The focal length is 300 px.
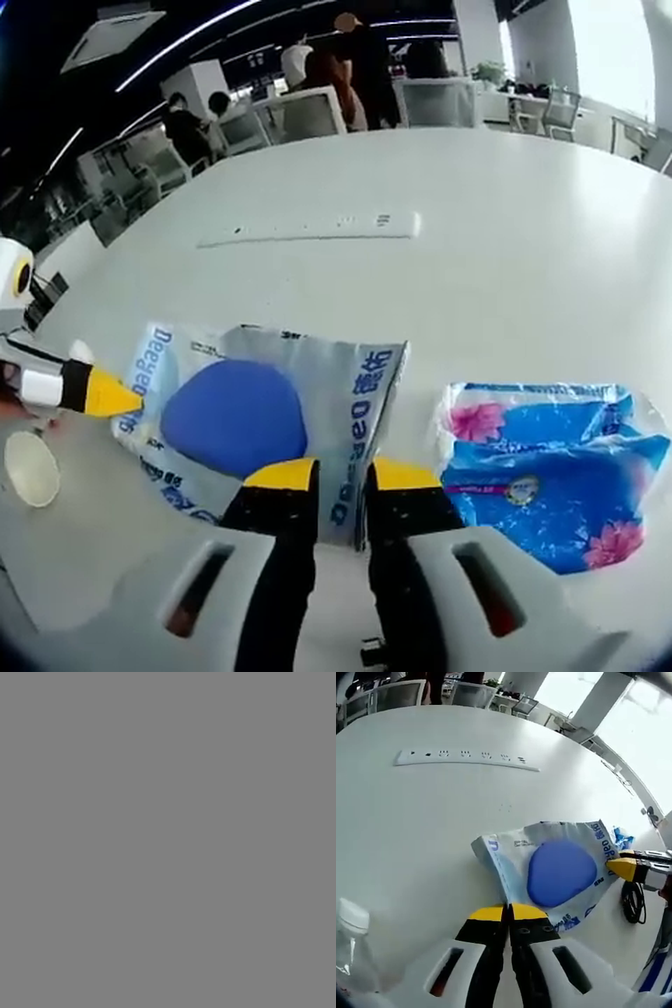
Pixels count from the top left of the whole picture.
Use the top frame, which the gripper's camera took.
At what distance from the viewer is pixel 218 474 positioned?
6.08 inches

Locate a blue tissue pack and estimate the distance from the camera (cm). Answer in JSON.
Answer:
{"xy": [558, 462], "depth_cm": 9.7}

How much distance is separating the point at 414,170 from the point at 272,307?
0.337m

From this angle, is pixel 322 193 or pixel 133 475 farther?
pixel 322 193

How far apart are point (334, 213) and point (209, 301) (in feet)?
0.604

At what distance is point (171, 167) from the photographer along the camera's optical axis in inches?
90.59

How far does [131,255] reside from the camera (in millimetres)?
458

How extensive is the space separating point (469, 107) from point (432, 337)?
5.445 feet

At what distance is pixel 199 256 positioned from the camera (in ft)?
1.165

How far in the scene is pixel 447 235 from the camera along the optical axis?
0.267m

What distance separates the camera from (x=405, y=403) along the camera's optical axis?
0.548 feet

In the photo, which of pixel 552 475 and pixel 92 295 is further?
pixel 92 295

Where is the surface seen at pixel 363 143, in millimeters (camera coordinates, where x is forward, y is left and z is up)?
(586, -64, 451)

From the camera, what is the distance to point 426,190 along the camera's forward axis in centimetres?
34.7

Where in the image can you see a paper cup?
(29,469)

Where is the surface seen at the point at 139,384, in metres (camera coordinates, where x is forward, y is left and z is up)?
(0.193, 0.154, -0.039)

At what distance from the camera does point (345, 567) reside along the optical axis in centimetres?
11.2

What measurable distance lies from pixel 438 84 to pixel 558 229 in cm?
139.6

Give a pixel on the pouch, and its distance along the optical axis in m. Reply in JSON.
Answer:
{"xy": [250, 414], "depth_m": 0.168}

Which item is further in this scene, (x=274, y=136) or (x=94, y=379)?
(x=274, y=136)
